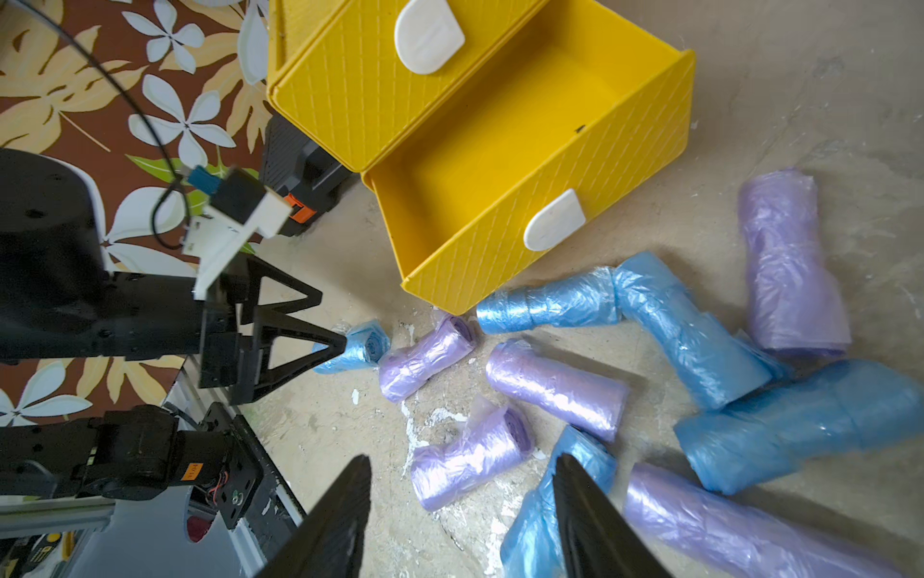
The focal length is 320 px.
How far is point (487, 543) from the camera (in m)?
0.254
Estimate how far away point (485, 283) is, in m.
0.227
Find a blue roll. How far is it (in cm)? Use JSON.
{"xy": [784, 432], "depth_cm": 16.6}
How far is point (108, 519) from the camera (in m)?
0.591
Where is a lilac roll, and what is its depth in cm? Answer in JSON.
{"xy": [585, 398], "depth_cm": 22.5}
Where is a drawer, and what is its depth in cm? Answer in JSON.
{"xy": [572, 111], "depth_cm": 25.4}
